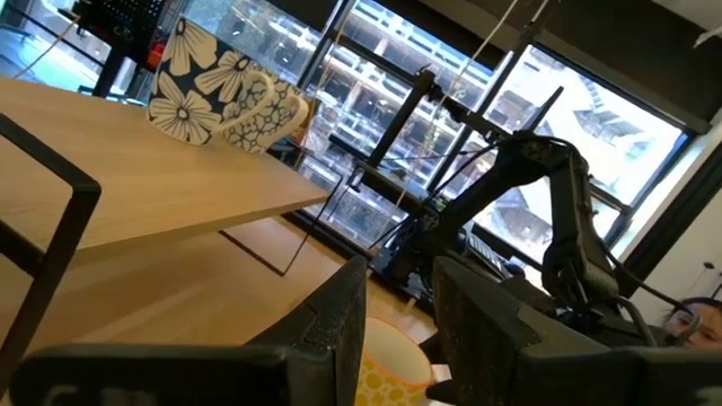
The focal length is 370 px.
depth of the point at 551,42
2.92 m.

Which object lies further away from the lens, the point at 56,73 or the point at 195,274?
The point at 56,73.

i need the depth for the point at 557,199
0.48 m.

Please determine whether the point at 557,123 is closer to the camera than the point at 371,272. True or false?
False.

How far is the point at 417,41 from me, looking through this camera?
3.21 m.

